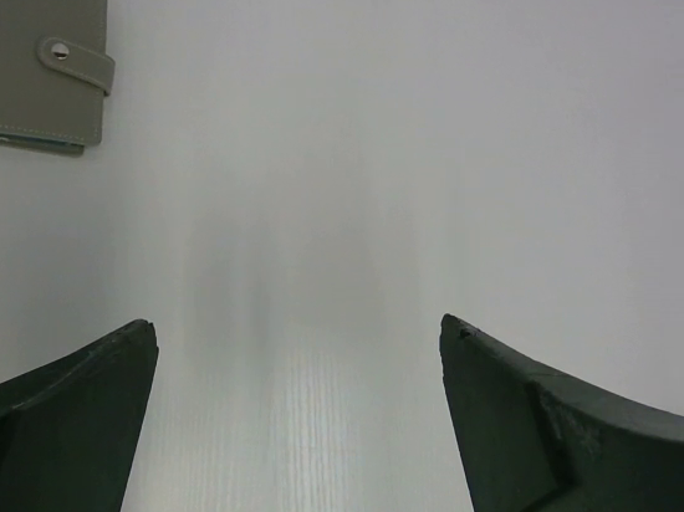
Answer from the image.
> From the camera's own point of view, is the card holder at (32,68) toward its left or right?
left
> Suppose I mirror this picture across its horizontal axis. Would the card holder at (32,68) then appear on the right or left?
left
